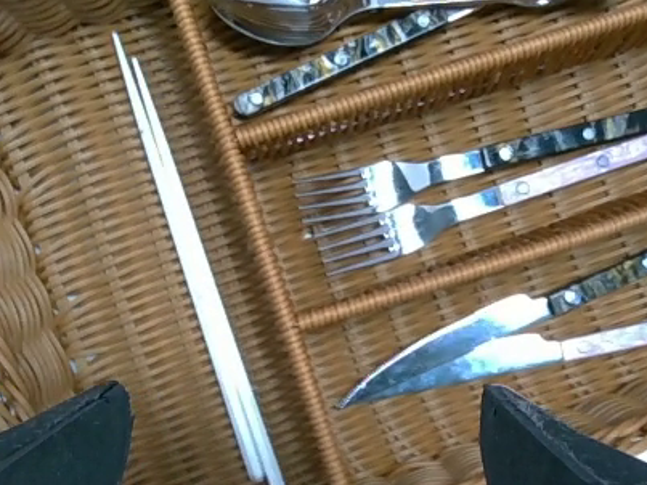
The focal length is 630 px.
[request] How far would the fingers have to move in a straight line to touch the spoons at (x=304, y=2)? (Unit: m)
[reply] 0.227 meters
